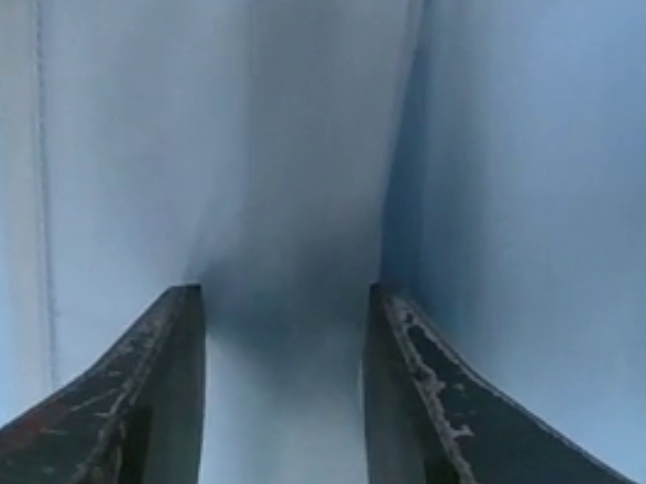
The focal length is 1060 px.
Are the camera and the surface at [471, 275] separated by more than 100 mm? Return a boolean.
True
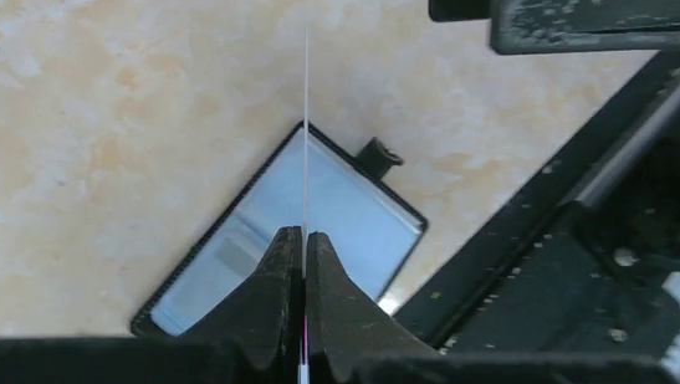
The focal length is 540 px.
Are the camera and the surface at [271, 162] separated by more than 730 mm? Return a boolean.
False
